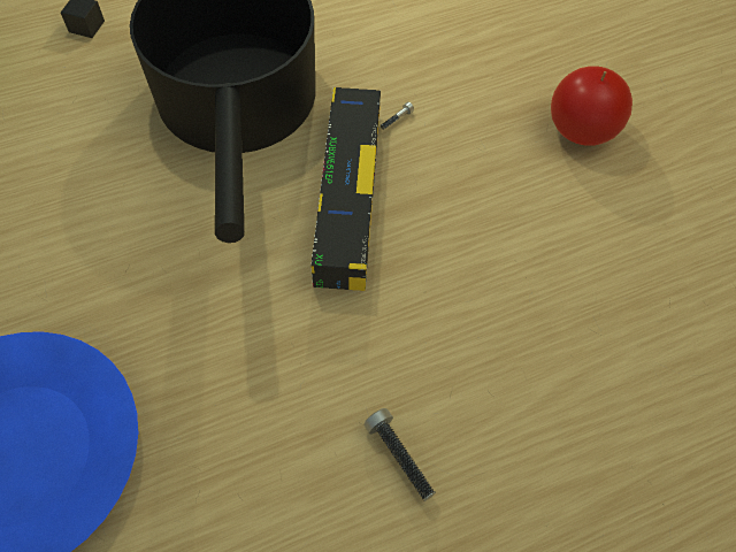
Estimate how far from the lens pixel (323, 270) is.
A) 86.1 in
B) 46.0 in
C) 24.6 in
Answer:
C
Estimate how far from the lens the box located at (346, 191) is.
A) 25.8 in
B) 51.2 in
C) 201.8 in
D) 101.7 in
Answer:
A
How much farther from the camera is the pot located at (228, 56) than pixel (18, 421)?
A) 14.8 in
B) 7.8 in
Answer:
B
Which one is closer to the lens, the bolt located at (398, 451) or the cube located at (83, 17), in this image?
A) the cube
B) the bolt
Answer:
B
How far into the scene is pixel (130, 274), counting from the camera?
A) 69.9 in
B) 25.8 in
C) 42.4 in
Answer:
B
